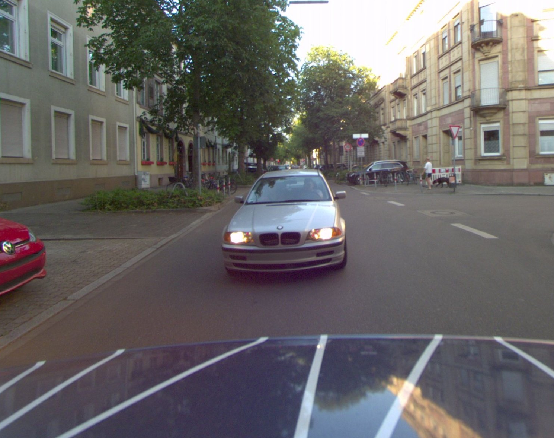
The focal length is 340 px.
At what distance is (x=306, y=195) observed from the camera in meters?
6.41

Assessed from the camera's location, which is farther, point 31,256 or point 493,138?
point 493,138

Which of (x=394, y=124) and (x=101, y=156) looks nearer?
(x=101, y=156)

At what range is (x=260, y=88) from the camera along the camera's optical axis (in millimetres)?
12858

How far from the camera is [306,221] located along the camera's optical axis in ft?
16.0

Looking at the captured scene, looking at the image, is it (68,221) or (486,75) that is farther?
(486,75)

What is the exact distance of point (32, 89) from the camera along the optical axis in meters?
13.2

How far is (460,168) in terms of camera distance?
17899 mm

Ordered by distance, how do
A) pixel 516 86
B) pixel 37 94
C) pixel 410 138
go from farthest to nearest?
pixel 410 138 → pixel 516 86 → pixel 37 94

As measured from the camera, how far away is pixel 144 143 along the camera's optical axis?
23278 mm

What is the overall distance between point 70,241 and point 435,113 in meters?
22.1

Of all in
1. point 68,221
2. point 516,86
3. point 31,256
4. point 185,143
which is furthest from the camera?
point 185,143

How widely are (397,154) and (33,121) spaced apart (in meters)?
27.5

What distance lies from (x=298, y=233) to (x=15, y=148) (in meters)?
12.7

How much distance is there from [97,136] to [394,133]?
22.8 metres

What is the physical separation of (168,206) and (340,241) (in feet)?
28.8

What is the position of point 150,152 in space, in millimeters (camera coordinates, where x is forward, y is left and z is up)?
(23646, 8171, 4544)

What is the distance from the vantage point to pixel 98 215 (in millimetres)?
11966

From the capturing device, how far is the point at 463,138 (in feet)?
61.2

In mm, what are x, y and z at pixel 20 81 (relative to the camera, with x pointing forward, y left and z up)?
(12630, 8782, 4850)

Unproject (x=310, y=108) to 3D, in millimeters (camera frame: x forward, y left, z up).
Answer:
(35467, -3848, 11955)

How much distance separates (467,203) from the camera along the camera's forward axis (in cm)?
1172

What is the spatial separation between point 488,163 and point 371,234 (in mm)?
13571
